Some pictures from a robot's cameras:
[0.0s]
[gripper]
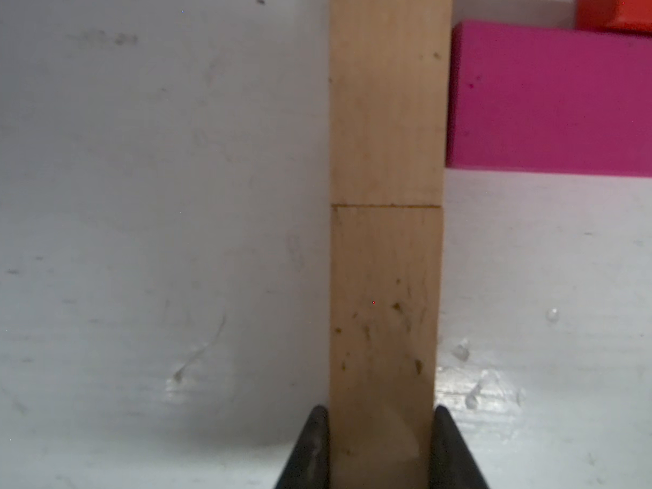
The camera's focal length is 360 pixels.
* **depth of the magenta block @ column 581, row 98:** 6.9 centimeters
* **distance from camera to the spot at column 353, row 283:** 8.0 centimeters
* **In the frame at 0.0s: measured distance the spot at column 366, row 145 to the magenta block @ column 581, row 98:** 4.7 centimeters
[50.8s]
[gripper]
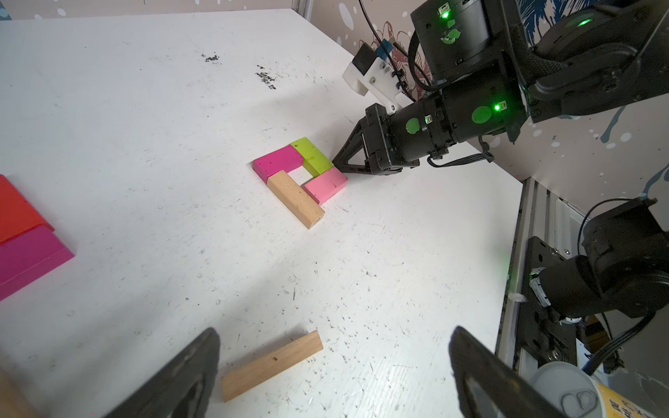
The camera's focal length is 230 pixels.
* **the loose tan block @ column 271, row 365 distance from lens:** 17.3 centimeters
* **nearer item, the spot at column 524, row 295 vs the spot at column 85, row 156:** the spot at column 85, row 156
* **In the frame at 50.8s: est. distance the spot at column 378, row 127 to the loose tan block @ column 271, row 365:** 22.6 centimeters
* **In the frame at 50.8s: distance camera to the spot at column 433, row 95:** 24.0 centimeters
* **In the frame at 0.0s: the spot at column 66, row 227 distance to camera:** 9.3 centimeters
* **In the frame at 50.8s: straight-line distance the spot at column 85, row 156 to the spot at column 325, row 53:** 48.3 centimeters
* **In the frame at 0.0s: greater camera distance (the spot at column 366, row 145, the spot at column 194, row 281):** the spot at column 194, row 281
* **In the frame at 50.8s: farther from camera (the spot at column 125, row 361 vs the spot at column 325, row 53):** the spot at column 325, row 53
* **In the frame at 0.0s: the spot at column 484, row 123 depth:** 7.1 centimeters
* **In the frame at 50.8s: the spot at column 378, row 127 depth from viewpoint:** 25.3 centimeters
